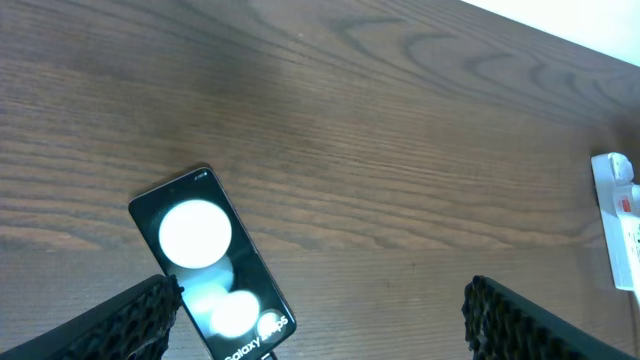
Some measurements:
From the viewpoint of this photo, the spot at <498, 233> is 0.406 m away.
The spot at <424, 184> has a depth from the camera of 0.375 m.
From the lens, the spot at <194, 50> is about 0.302 m away.
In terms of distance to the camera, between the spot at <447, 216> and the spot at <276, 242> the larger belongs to the spot at <447, 216>.
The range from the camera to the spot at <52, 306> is 0.226 m.
